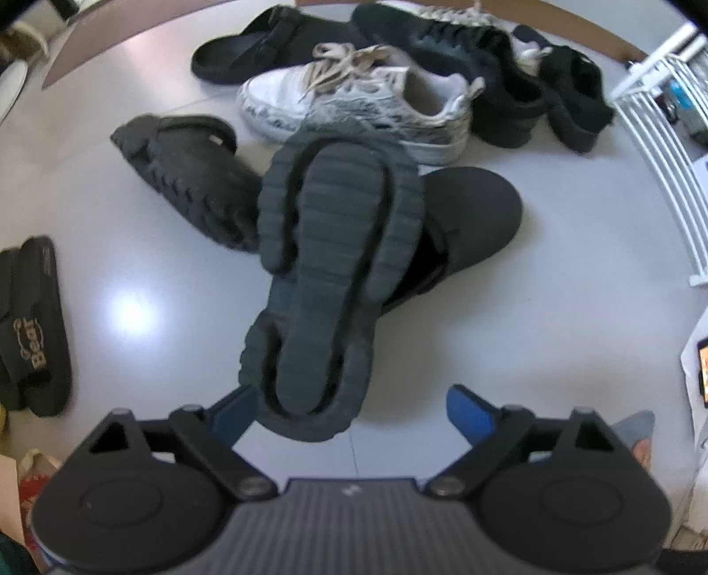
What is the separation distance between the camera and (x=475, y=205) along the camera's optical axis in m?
0.300

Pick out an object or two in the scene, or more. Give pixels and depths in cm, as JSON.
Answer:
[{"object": "upturned black shoe", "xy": [328, 274], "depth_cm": 22.2}, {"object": "black sandal", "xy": [190, 177], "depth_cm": 24.3}, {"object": "white patterned sneaker", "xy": [359, 97], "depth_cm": 28.8}]

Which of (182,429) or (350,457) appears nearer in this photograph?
(182,429)

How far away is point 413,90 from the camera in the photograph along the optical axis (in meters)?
0.298

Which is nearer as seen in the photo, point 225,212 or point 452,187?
point 225,212

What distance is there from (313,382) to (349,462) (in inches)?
6.33

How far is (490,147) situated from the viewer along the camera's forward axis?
381mm

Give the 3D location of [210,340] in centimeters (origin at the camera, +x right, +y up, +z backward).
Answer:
(-15.8, -3.2, -34.5)

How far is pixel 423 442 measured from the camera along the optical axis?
0.347 metres

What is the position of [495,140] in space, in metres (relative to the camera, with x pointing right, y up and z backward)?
(0.198, 0.234, -0.368)

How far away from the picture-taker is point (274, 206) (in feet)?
0.706

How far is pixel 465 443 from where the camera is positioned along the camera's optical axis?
349mm

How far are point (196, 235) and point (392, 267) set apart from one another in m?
0.258

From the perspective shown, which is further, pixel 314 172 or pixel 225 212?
pixel 225 212

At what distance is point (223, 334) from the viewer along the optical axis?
13.64 inches

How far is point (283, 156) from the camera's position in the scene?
21.4 centimetres

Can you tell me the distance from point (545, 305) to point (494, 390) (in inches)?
5.10

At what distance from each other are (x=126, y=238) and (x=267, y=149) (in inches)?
8.66
